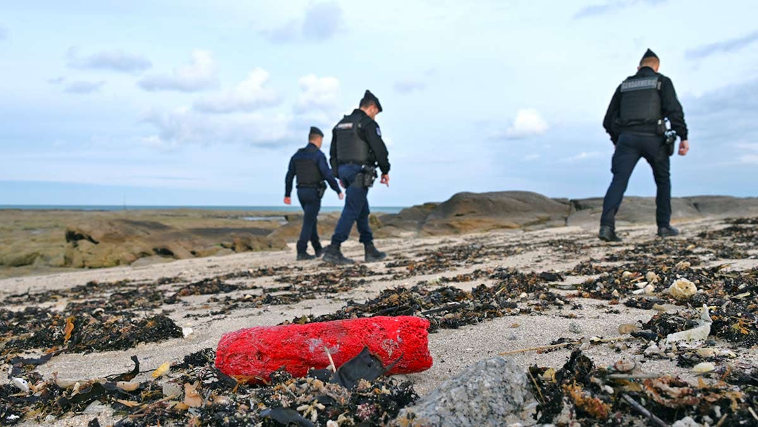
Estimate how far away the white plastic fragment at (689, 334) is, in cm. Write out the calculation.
Edges: (667, 342), (708, 306)
Actual size ≈ 22.7 cm
Size in pixels = sqrt((708 - 667)^2 + (342 - 306)^2) = 55 px
Focal length ≈ 550 px
Distance = focal length * actual size / size in pixels = 550 * 22.7 / 55 = 227.0 cm
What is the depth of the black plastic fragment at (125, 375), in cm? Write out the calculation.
Edges: (136, 355), (113, 381)
Actual size ≈ 14.7 cm
Size in pixels = sqrt((136 - 113)^2 + (381 - 355)^2) = 35 px
Distance = focal length * actual size / size in pixels = 550 * 14.7 / 35 = 231.0 cm
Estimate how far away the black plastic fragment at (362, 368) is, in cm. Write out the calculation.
Edges: (330, 381), (402, 356)
Actual size ≈ 28.0 cm
Size in pixels = sqrt((402 - 330)^2 + (381 - 356)^2) = 76 px
Distance = focal length * actual size / size in pixels = 550 * 28.0 / 76 = 202.6 cm
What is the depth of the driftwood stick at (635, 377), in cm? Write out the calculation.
Edges: (606, 376), (662, 376)
Actual size ≈ 17.1 cm
Size in pixels = 662 - 606 = 56 px
Distance = focal length * actual size / size in pixels = 550 * 17.1 / 56 = 167.9 cm
